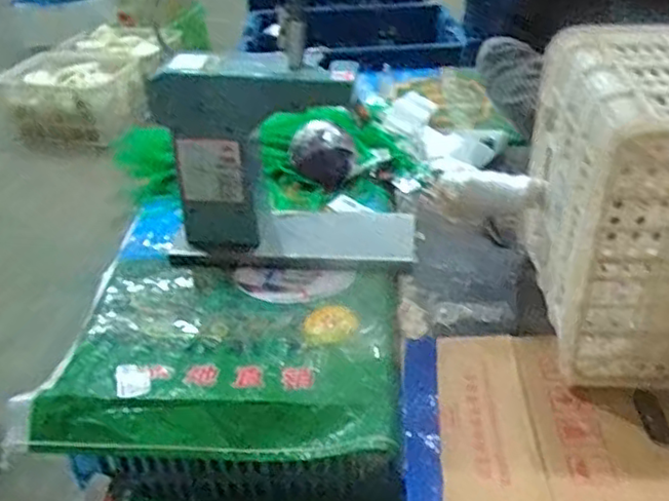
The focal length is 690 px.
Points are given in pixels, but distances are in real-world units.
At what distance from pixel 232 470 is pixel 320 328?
0.22 m

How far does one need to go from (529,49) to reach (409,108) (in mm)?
323

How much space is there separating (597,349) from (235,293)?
501 mm

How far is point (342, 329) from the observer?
96.1cm

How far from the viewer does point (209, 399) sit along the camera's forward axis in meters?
0.82

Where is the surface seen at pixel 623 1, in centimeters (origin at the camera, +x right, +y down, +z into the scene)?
(51.7, -44.5, 124.4)

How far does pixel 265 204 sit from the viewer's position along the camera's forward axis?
117.9cm

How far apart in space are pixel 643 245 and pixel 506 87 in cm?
60.7

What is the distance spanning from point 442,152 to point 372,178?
0.598 ft

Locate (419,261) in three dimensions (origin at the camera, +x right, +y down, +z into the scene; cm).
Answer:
(13.2, 1.7, 108.5)

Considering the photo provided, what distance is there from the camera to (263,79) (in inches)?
41.50

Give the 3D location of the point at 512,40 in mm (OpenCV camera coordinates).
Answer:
(322, -380, 1259)

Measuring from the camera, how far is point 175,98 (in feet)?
3.41

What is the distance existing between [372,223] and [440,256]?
155 mm

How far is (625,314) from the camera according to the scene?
2.625 feet

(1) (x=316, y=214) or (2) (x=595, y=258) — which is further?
(1) (x=316, y=214)

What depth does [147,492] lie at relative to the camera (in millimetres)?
918

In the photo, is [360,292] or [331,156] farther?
[331,156]

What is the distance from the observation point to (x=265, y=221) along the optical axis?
45.99 inches

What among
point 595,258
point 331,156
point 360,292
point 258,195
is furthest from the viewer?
point 331,156

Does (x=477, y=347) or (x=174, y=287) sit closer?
(x=477, y=347)

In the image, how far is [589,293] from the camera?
0.78m

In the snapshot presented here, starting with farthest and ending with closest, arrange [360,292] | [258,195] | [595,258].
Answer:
1. [258,195]
2. [360,292]
3. [595,258]
